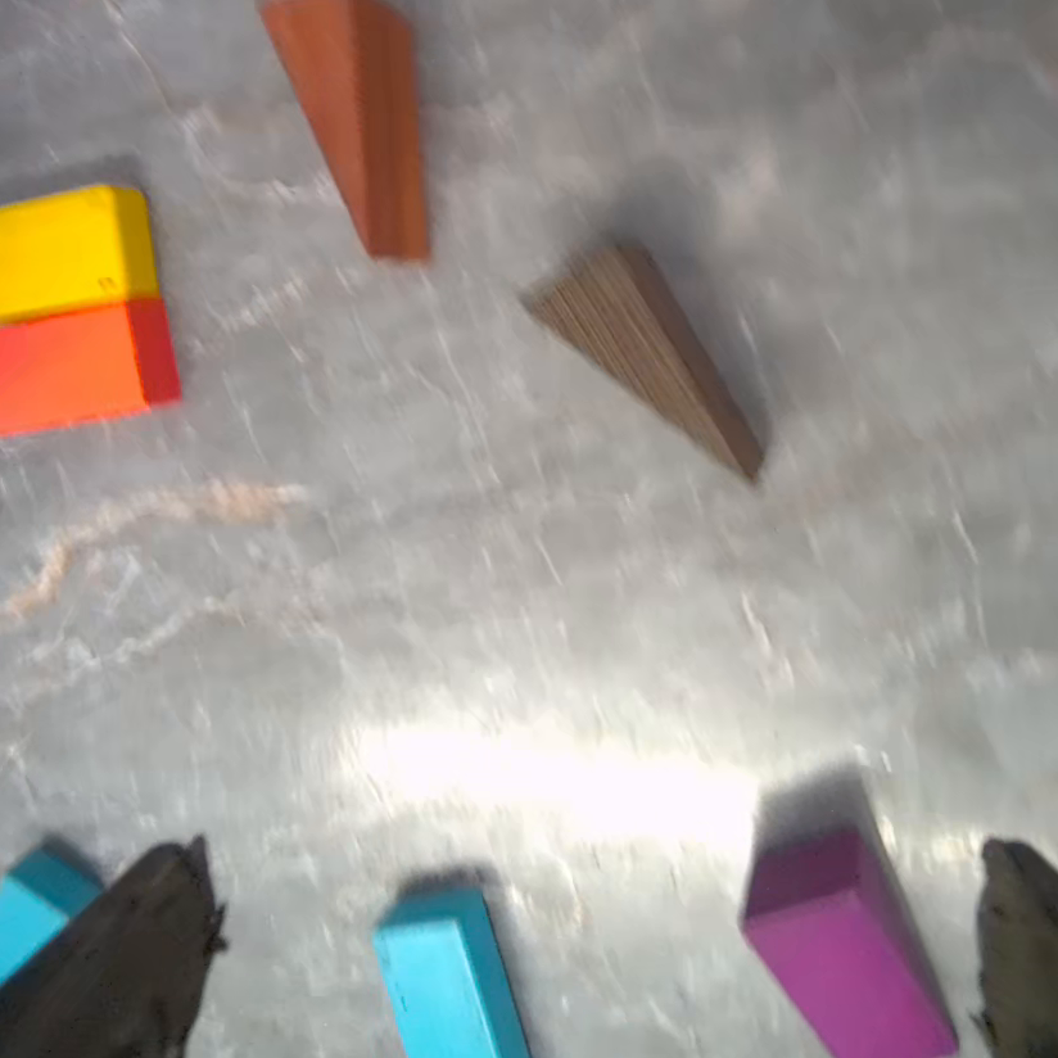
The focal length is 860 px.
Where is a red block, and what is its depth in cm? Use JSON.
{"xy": [89, 364], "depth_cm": 24.5}
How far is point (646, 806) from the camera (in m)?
0.230
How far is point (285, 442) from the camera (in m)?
0.248
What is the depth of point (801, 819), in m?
0.219
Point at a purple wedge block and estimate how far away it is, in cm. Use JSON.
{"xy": [824, 926], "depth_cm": 19.5}
